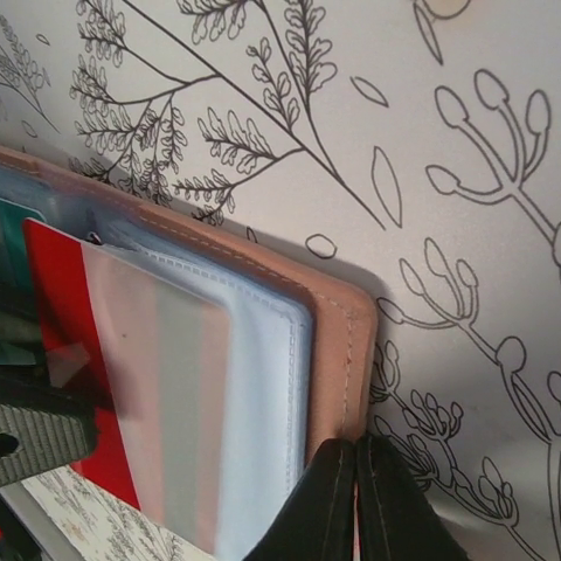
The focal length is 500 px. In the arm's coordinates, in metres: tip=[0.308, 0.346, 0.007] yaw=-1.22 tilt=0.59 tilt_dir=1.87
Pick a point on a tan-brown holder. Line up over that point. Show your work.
Tan-brown holder: at (339, 304)
Where the gripper would land: (369, 457)
Gap right in the picture ≈ -0.003 m
Gap up in the picture ≈ 0.033 m
Picture right, in the arm's axes = (cos(yaw), sin(yaw)) = (cos(-1.22), sin(-1.22)) = (0.344, -0.939)
Picture up, in the arm's axes = (-sin(yaw), cos(yaw)) = (0.939, 0.344)
Move = gap right · picture right + gap up · picture up = -0.003 · (0.344, -0.939) + 0.033 · (0.939, 0.344) = (0.030, 0.014) m
Target = tip + move = (0.308, 0.346) + (0.030, 0.014) = (0.338, 0.360) m
Distance to move = √(0.030² + 0.014²) = 0.033 m
Lined up to begin with (within 0.02 m)? 0.033 ≥ 0.02, so no
